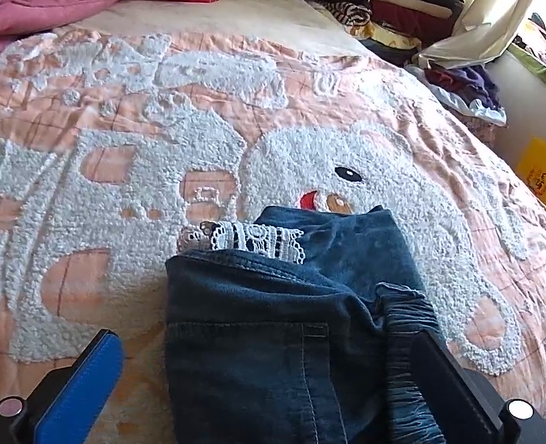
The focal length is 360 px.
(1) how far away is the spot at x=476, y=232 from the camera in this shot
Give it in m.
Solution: 0.360
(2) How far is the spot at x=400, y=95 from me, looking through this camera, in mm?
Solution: 635
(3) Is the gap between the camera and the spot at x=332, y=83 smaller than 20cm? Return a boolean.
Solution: false
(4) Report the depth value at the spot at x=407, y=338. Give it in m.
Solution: 0.171
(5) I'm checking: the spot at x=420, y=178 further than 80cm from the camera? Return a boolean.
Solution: false
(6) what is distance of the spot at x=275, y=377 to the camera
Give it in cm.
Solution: 15.5
